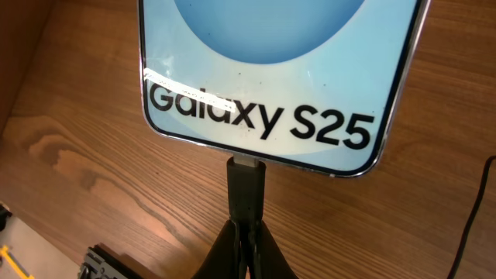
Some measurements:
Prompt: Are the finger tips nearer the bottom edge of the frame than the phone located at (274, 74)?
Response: yes

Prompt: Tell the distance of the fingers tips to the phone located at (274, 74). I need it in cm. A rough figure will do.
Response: 6

